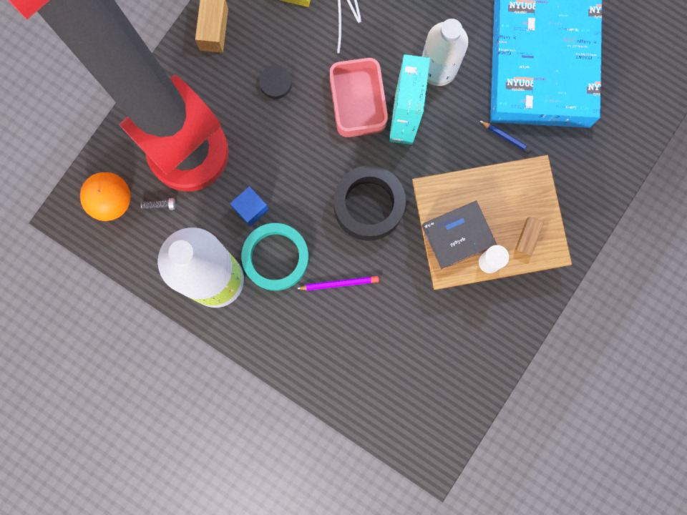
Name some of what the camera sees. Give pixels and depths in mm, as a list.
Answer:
- box (409, 99): 1210 mm

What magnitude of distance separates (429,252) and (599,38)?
1.434 ft

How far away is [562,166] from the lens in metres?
1.38

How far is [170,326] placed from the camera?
2.12 meters

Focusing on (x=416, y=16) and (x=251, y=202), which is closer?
(x=251, y=202)

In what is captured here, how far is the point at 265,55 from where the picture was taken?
1403mm

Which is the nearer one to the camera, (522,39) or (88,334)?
(522,39)

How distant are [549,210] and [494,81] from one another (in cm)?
23.3

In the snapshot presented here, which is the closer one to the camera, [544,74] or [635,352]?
[544,74]

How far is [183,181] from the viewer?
4.390 feet

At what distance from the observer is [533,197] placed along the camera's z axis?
1.31 metres

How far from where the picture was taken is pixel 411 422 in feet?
4.35

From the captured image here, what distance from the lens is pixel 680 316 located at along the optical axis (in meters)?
2.14

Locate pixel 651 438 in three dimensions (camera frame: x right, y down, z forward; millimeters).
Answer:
(754, 442, 2098)

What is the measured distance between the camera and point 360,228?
131.7 centimetres

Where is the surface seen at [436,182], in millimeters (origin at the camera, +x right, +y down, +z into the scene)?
(143, -115, 1314)

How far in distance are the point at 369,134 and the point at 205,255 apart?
42.1 centimetres

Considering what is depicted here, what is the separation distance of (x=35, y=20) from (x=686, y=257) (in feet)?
5.82
